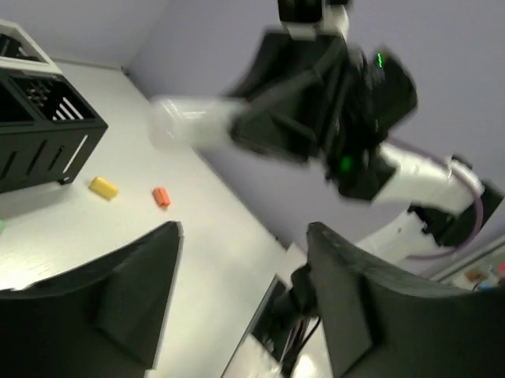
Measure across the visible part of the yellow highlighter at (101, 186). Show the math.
Physical size: about 4.5 cm
Edge pixels: (92, 181), (116, 195)
Size in pixels = sqrt((116 - 92)^2 + (195 - 181)^2) = 28 px
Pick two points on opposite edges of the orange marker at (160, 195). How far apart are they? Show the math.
Physical size: about 4.4 cm
Edge pixels: (157, 188), (166, 207)
Size in pixels = sqrt((166 - 157)^2 + (207 - 188)^2) = 21 px
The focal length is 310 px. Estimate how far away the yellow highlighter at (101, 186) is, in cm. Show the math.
Distance from the camera = focal length * physical size / size in pixels = 310 * 4.5 / 28 = 49.8 cm
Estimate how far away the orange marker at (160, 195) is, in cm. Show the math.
Distance from the camera = focal length * physical size / size in pixels = 310 * 4.4 / 21 = 65.0 cm
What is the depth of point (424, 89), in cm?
70.8
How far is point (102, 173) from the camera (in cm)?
55.9
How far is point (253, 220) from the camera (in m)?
0.84
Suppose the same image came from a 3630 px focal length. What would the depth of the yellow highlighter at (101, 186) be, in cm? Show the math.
Distance from the camera = focal length * physical size / size in pixels = 3630 * 4.5 / 28 = 583.4 cm
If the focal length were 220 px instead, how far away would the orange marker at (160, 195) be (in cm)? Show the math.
Distance from the camera = focal length * physical size / size in pixels = 220 * 4.4 / 21 = 46.1 cm
